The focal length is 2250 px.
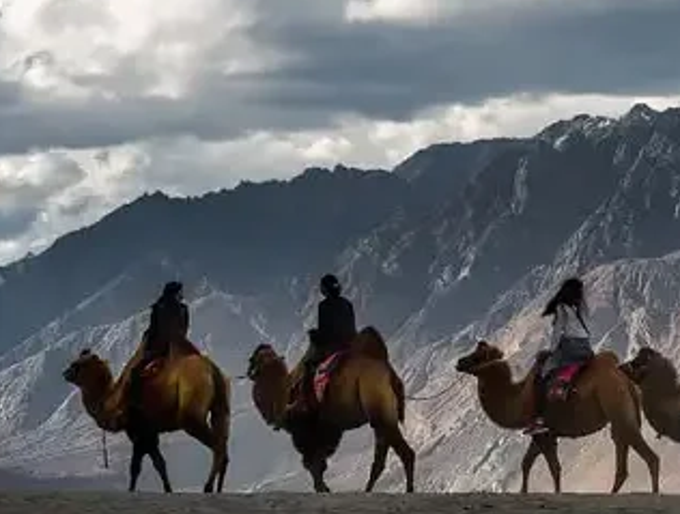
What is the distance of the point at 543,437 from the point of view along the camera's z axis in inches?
1183

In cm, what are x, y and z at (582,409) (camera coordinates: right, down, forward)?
(318, 201, 2953)

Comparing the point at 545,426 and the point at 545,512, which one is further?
the point at 545,426

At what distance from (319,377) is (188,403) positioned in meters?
1.81

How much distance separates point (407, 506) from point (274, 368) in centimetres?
1079

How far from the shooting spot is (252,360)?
3284cm

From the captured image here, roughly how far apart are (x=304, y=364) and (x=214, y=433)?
162cm

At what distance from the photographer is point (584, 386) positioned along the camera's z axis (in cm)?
2962

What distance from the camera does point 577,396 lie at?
29.6 meters

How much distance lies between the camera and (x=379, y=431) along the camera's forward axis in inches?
1132

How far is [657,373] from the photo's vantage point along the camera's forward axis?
34439mm

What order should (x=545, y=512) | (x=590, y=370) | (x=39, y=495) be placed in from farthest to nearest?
(x=590, y=370), (x=39, y=495), (x=545, y=512)

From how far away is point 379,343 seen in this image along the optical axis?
1150 inches

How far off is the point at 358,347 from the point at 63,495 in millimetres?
5397

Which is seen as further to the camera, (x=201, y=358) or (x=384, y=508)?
(x=201, y=358)

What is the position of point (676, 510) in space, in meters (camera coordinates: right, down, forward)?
(3.05, 2.30, 20.31)

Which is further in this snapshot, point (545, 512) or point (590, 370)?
point (590, 370)

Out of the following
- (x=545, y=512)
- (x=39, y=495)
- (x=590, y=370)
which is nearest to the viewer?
(x=545, y=512)

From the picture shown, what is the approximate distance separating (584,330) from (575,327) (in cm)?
40

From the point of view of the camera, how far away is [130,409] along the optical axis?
28325 millimetres

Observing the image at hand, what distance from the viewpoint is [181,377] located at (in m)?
28.3

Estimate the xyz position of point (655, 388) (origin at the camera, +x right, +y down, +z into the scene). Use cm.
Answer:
(481, 200, 3419)

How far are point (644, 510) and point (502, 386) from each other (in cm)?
1111
